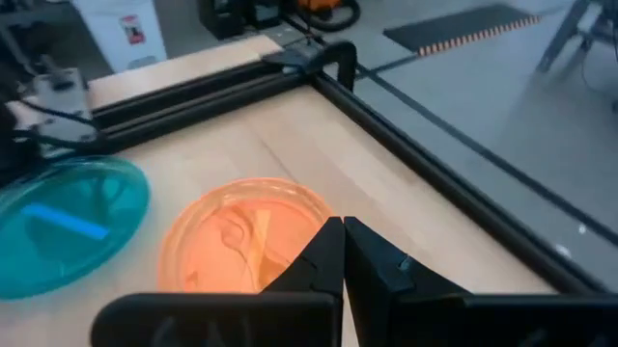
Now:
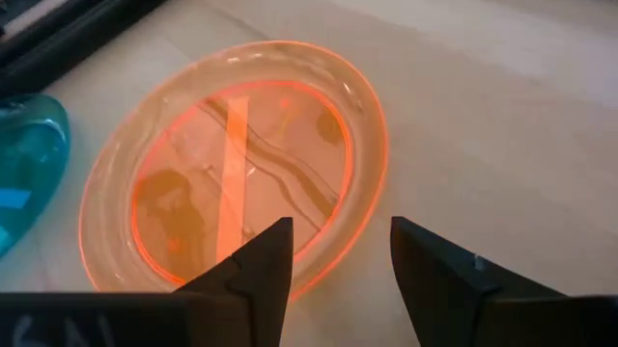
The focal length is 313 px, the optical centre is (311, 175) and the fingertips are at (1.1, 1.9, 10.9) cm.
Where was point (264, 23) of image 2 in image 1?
[288, 161]
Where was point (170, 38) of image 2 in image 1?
[223, 143]
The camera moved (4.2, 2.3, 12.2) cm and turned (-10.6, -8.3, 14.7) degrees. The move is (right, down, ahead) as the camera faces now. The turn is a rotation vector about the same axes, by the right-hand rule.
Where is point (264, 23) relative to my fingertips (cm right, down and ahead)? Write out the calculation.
Match in image 1: (288, 161)
Lens distortion: small
With the camera's turn undone = (288, 161) rotated by (10.6, 8.3, -14.7) degrees = (323, 103)
Disparity in y = 103 - 23 = 80 px
Pixels from centre = 103 - 175 = -72 px
Depth = (focal length · move down - pixels from centre · move ahead) / disparity = (313 · 2.3 - (-72) · 12.2) / 80 = (719.9 - (-878.4)) / 80 = 1598.3 / 80 = 20.0 cm
Right of the camera = (x - centre x) · depth / focal length = (264 - 311) · 20.0 / 313 = -3.0 cm
Down from the camera = (y - centre y) · depth / focal length = (23 - 175) · 20.0 / 313 = -9.7 cm
From the fingertips = (right, down, depth) - fingertips = (-3.0, -9.7, 20.0) - (1.1, 1.9, 10.9) = (-4.1, -11.6, 9.1) cm
Would closing now pinch that exact spot? no
